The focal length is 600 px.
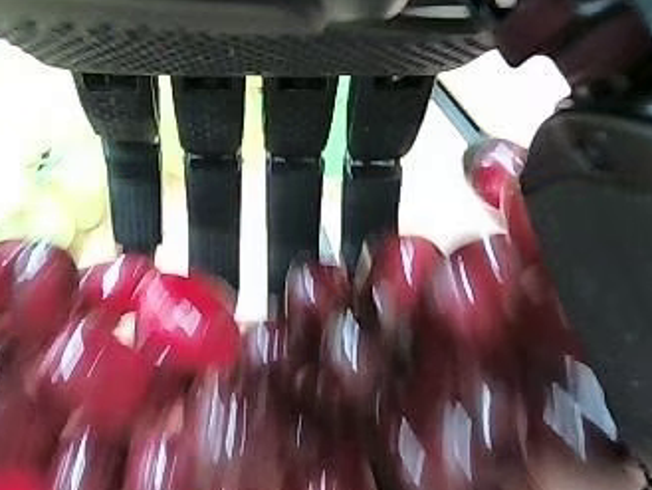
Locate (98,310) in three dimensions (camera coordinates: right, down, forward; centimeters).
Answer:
(-4.8, 1.4, 12.0)

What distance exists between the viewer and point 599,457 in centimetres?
13.0

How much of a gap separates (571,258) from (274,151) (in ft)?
0.22

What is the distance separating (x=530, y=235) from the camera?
12.5 cm

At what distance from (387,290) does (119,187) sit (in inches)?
2.35

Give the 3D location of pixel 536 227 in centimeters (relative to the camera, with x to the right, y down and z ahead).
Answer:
(2.5, -0.2, 7.7)

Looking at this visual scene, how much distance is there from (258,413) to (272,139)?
5.5cm

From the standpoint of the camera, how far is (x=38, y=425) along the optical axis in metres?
0.11

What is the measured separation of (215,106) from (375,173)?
3.8 cm

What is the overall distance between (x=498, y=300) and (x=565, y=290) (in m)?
0.04

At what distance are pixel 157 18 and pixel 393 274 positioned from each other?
7.8 cm

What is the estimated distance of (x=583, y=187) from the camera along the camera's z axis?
0.222 feet

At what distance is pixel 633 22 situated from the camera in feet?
0.19

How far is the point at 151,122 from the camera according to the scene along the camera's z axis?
11.5cm

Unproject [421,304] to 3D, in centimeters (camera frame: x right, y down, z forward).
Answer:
(1.9, 1.2, 12.4)

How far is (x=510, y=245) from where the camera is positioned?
12.7 centimetres

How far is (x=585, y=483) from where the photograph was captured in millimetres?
129

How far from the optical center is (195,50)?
78 mm
